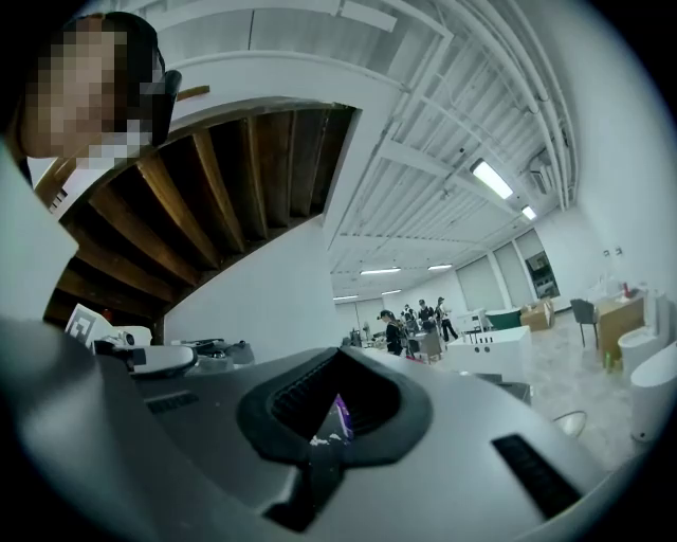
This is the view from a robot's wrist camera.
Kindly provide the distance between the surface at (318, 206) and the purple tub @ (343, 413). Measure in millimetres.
approximately 1946 millimetres
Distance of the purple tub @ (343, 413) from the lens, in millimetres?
approximately 280 millimetres
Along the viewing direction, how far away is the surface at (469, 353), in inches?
approximately 83.7 inches
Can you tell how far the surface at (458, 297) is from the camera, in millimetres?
approximately 4037 millimetres
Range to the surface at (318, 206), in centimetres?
approximately 188.4 centimetres
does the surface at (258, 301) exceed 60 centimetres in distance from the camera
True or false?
true
